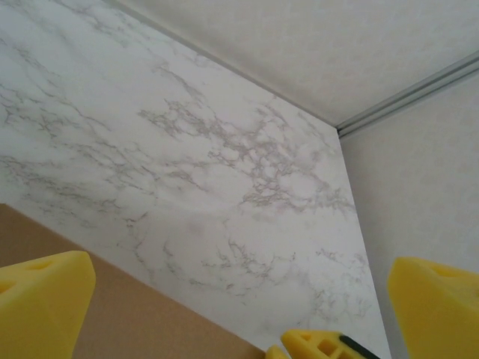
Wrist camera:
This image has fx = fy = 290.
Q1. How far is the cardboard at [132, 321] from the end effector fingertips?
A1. 9.1 cm

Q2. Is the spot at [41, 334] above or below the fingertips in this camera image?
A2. below

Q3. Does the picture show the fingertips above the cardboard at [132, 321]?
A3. yes

